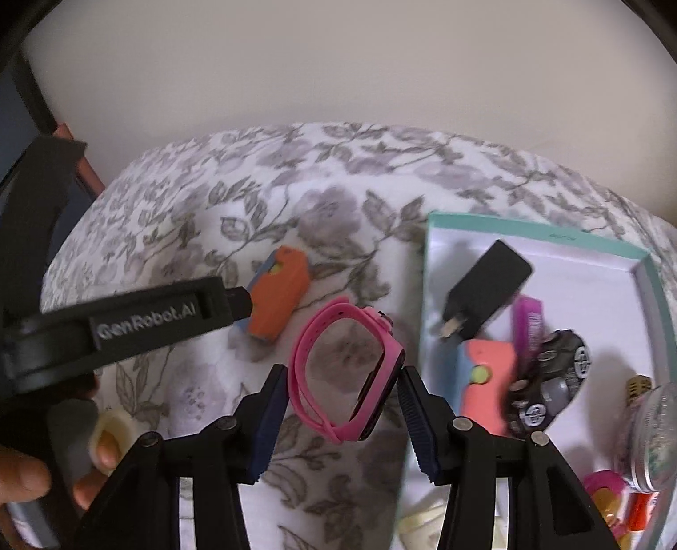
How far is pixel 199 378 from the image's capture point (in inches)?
6.88

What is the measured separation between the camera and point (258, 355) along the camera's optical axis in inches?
7.00

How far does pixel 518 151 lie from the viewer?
0.842 feet

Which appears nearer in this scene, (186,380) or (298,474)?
(298,474)

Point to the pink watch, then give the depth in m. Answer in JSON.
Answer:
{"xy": [347, 372], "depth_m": 0.160}

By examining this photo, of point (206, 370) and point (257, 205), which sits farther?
point (257, 205)

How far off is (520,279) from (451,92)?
26.4 centimetres

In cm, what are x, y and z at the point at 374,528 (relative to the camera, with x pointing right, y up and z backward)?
(2.0, -14.0, -10.2)

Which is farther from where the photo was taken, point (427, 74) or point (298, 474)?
point (427, 74)

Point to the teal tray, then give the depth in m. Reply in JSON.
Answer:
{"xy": [531, 237], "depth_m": 0.169}

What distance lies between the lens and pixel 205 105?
42.5 cm

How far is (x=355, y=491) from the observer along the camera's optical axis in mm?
117

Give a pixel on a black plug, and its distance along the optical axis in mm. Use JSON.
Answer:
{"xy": [487, 288], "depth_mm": 131}

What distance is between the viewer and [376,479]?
12.0 cm

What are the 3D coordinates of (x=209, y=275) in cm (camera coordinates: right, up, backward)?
(-11.7, 0.2, -23.0)

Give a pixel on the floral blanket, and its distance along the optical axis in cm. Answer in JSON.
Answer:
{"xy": [291, 199], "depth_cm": 26.3}

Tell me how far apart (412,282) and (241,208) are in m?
0.194

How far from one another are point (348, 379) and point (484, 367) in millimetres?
81

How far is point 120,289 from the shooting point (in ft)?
0.836

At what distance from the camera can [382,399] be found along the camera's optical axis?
103 millimetres

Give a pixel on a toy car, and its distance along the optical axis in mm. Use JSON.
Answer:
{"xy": [554, 381], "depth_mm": 95}

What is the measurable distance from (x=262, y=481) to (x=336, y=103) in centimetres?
42.9
